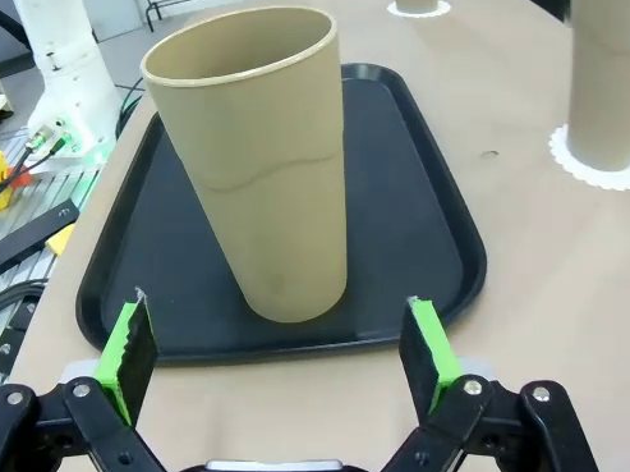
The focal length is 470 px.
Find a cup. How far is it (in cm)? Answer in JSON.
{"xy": [244, 85], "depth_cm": 16.0}
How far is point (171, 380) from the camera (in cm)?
24.7
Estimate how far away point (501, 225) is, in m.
0.288
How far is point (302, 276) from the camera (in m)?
0.236
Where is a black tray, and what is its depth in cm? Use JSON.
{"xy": [414, 242], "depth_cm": 29.1}
